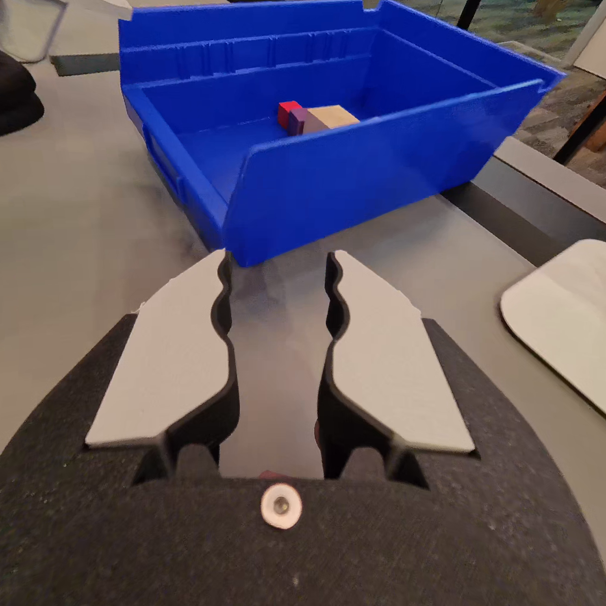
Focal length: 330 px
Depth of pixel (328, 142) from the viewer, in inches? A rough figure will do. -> Close to 7 inches.
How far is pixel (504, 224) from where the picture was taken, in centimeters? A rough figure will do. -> The camera is 31 centimeters from pixel (504, 224).
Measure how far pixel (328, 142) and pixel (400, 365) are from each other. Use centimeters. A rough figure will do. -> My estimate is 13 centimeters.
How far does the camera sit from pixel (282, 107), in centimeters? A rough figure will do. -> 33 centimeters from the camera.
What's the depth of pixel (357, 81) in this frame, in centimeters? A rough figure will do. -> It's 39 centimeters away.
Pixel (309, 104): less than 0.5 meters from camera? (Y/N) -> Y
